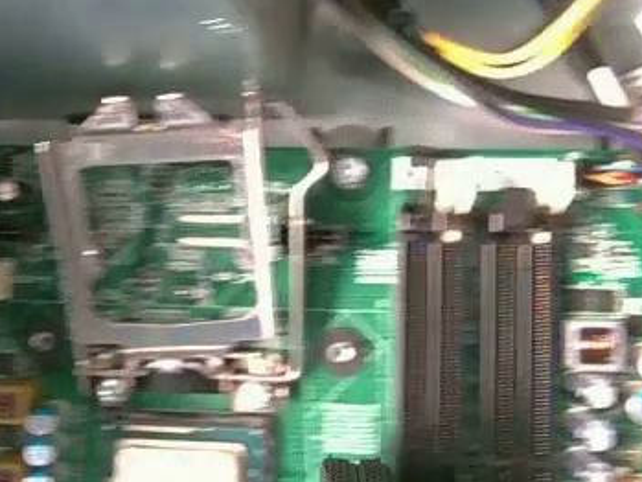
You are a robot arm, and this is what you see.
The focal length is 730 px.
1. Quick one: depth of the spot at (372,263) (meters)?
0.176 m
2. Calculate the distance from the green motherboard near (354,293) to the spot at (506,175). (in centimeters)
4.6 cm
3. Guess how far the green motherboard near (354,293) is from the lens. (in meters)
0.177 m
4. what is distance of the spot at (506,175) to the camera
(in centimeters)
15.9 cm
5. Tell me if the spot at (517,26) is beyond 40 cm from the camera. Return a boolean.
false
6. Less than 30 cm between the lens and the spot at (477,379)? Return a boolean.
true
